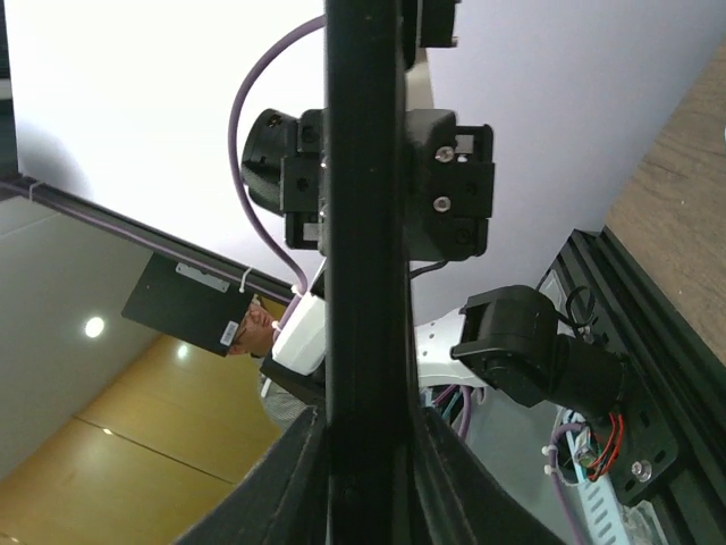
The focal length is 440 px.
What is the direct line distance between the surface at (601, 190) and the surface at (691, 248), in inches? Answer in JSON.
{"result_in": 10.1}

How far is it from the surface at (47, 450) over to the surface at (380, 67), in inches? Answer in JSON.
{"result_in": 166.1}

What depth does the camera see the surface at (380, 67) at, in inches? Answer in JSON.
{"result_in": 2.8}

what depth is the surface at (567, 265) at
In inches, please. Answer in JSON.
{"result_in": 24.6}

